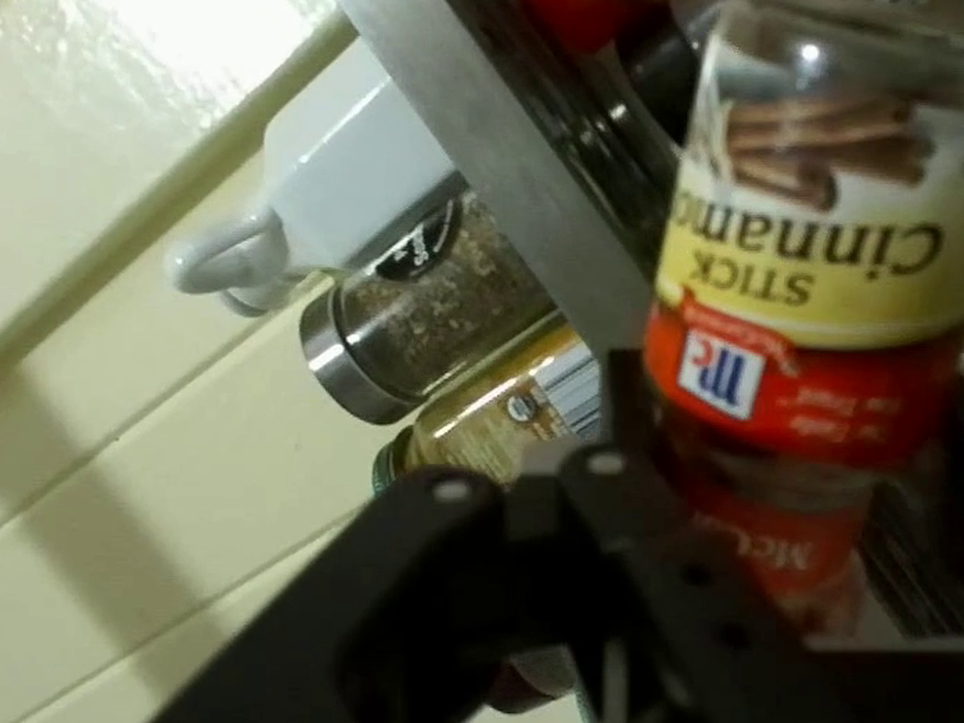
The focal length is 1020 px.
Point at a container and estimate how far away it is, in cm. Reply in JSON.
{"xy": [431, 309], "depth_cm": 27.8}
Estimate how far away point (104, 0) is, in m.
0.360
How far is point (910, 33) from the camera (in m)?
0.116
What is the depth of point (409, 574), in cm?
10.3
